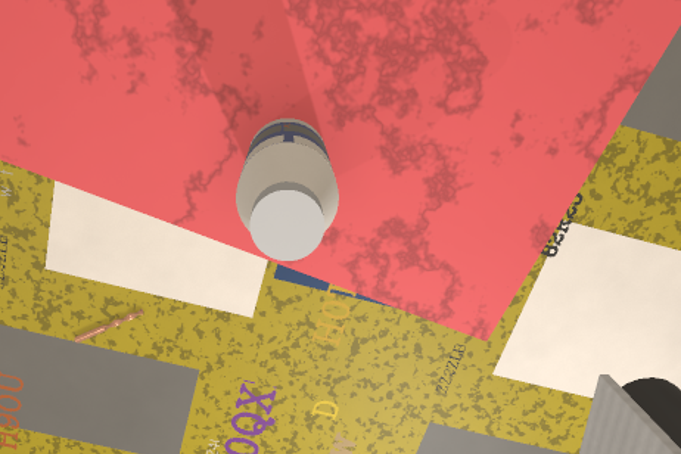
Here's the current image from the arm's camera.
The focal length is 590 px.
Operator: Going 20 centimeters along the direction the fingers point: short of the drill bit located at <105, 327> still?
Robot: Yes
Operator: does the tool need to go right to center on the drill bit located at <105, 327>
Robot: No
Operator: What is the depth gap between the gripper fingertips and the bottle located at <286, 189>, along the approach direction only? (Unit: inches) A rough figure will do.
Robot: 6 inches
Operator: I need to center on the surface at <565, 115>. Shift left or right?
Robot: Right
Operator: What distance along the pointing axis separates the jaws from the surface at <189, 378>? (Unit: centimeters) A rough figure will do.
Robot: 28 centimeters
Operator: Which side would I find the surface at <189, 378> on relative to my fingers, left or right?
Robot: Left
